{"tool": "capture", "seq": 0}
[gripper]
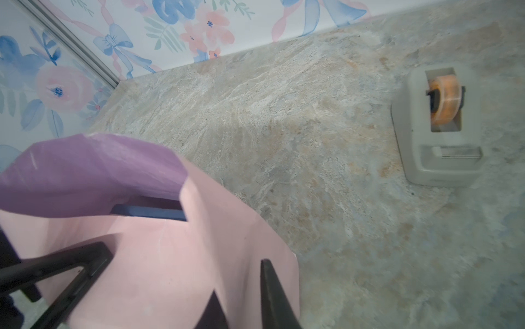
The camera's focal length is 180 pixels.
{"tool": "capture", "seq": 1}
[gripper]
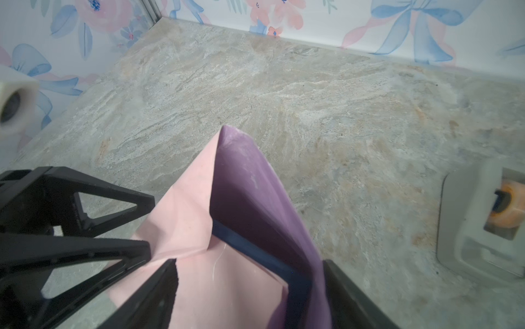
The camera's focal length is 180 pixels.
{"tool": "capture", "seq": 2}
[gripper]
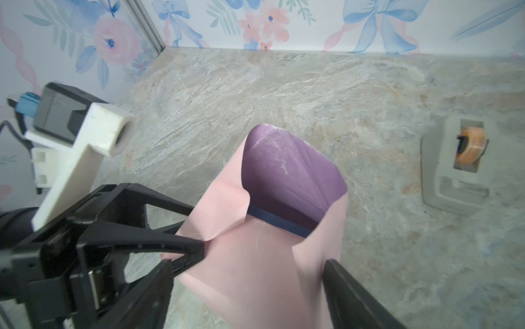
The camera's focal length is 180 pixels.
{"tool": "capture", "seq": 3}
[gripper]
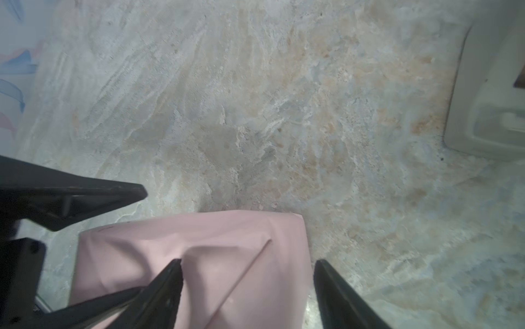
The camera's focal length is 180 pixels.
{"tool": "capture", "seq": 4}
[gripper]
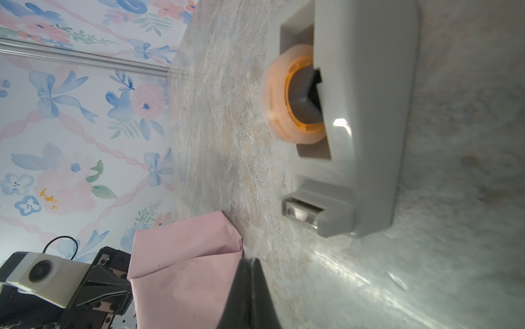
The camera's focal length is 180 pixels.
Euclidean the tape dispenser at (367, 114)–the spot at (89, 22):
719 mm
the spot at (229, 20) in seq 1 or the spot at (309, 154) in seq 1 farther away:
the spot at (229, 20) in seq 1
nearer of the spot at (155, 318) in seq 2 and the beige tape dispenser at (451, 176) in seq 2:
the spot at (155, 318) in seq 2
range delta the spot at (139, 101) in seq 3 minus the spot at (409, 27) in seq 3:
117 mm
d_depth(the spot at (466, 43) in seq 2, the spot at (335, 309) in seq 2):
278 mm
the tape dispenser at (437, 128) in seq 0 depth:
185 mm
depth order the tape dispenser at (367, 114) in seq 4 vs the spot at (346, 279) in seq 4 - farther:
the spot at (346, 279) in seq 4
